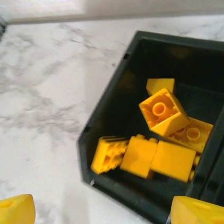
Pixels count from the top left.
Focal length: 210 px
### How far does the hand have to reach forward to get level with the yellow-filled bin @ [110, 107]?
approximately 138 mm

